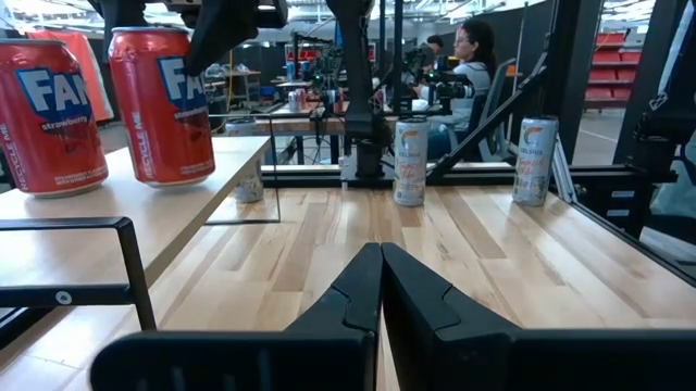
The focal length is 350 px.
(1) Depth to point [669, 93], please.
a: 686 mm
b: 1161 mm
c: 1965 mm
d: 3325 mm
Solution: a
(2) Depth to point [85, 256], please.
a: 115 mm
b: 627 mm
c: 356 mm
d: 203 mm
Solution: d
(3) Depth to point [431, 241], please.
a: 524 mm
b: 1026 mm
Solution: a
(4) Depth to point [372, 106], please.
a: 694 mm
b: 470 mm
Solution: a
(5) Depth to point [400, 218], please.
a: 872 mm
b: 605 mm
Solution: b
